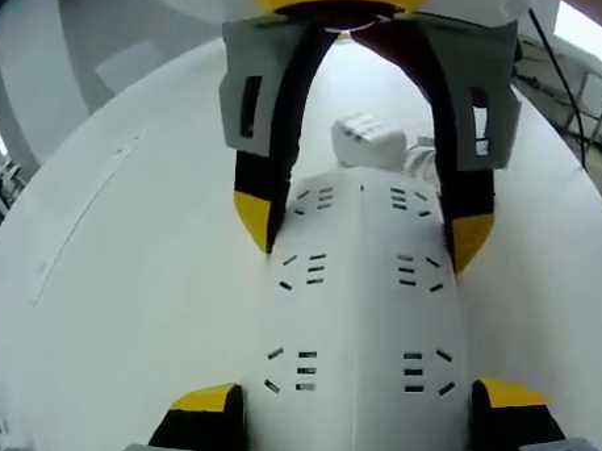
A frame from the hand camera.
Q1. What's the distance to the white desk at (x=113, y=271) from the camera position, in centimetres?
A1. 18.5 cm.

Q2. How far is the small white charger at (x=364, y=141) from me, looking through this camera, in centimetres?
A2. Depth: 17.9 cm.

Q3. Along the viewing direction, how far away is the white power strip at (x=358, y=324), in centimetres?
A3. The camera is 9.8 cm from the white power strip at (x=358, y=324).

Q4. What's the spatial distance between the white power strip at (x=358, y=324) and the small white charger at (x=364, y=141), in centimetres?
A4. Approximately 12.6 cm.

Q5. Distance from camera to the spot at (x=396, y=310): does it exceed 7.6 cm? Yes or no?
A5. yes

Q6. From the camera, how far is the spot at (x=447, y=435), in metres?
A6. 0.064 m or so.

